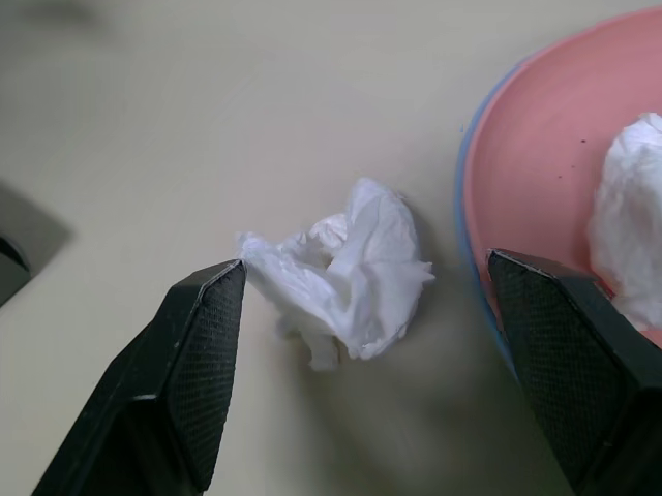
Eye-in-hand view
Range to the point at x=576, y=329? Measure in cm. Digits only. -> 6.5
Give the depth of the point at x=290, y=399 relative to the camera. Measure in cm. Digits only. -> 11.7
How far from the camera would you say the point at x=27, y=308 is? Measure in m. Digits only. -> 0.143
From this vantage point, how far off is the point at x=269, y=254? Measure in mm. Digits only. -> 100
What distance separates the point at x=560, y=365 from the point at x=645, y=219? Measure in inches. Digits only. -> 2.5
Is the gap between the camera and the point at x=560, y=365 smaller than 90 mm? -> Yes.
